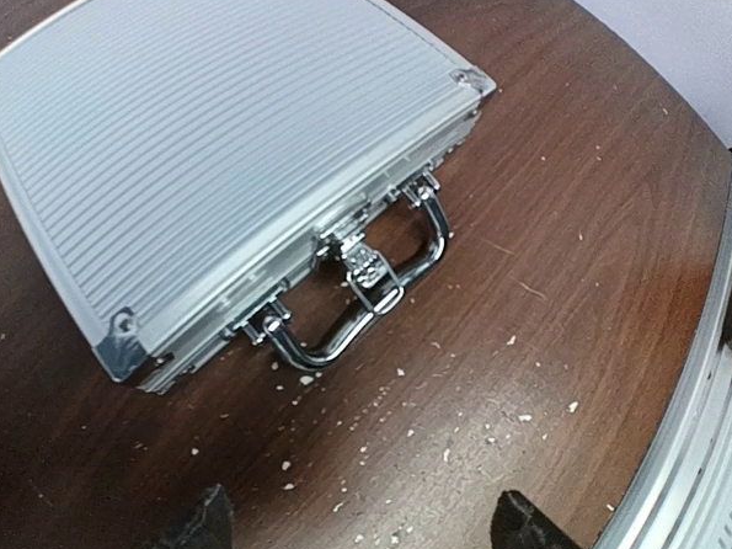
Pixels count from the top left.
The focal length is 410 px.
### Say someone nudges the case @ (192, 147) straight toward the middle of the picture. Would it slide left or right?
Right.

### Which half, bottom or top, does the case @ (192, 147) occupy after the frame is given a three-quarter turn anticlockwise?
Top.

